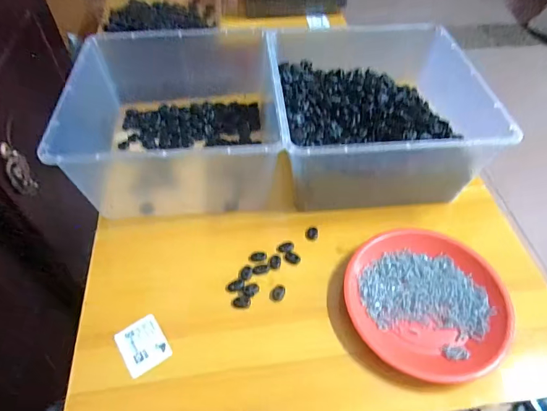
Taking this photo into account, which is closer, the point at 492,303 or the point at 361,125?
the point at 492,303

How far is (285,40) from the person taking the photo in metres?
0.674

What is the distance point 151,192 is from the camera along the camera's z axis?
0.604 m

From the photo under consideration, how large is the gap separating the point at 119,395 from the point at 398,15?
2216 millimetres

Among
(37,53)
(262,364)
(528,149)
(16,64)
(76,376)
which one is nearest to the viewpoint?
(76,376)

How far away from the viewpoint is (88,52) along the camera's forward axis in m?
0.628

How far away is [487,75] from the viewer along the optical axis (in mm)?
2140

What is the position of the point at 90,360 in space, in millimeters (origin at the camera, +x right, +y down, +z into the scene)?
(-209, 177, 453)

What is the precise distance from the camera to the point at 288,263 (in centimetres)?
53.5

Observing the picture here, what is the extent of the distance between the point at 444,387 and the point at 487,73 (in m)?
2.163

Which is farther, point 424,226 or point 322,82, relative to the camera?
point 322,82

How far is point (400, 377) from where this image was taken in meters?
0.449

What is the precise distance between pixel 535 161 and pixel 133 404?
2.369m

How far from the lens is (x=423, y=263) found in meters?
0.524

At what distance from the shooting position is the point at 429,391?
440mm

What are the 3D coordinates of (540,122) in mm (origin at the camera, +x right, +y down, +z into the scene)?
(1381, -430, 2044)

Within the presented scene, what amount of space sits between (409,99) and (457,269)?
316mm

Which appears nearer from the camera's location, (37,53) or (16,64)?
(16,64)

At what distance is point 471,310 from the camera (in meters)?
0.483

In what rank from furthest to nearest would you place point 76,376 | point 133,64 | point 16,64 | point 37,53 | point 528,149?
point 528,149 > point 133,64 > point 37,53 > point 16,64 > point 76,376

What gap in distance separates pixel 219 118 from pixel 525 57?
76.29 inches

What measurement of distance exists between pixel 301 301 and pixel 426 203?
0.265 metres

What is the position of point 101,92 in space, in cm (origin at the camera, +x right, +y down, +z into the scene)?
(-28.7, -18.8, 66.0)
